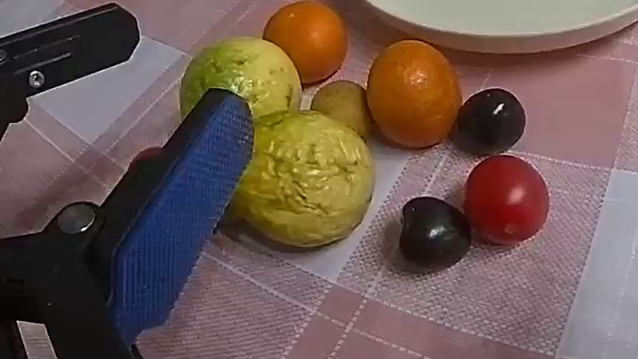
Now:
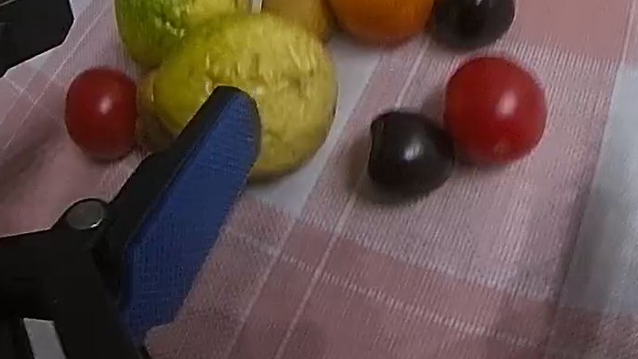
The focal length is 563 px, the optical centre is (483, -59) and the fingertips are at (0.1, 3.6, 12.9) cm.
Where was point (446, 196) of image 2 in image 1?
[462, 269]
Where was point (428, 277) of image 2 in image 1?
[444, 334]
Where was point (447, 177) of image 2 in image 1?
[464, 254]
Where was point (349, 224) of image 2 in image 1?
[378, 289]
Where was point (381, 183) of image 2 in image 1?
[409, 256]
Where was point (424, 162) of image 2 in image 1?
[446, 240]
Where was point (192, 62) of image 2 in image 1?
[258, 146]
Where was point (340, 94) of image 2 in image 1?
[376, 184]
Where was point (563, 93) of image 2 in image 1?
[563, 189]
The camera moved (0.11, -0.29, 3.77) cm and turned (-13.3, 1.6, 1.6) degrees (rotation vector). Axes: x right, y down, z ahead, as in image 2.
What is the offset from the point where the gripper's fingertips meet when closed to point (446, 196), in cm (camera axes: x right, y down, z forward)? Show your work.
Match in image 1: (462, 269)
Lens distortion: too large to triangulate
Depth ~ 14.6 cm
Right of the camera ~ -1.0 cm
Down from the camera ~ 7.1 cm
Offset = (right, down, depth) - fingertips = (-1.0, 7.1, 14.6) - (0.1, 3.6, 12.9) = (-1.1, 3.5, 1.7) cm
Is that point where the fingertips would close? no
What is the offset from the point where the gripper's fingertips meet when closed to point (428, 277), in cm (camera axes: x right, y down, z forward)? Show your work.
Match in image 1: (444, 334)
Lens distortion: too large to triangulate
Depth ~ 12.8 cm
Right of the camera ~ -1.5 cm
Down from the camera ~ 8.8 cm
Offset = (right, down, depth) - fingertips = (-1.5, 8.8, 12.8) - (0.1, 3.6, 12.9) = (-1.6, 5.2, -0.1) cm
Is that point where the fingertips would close? no
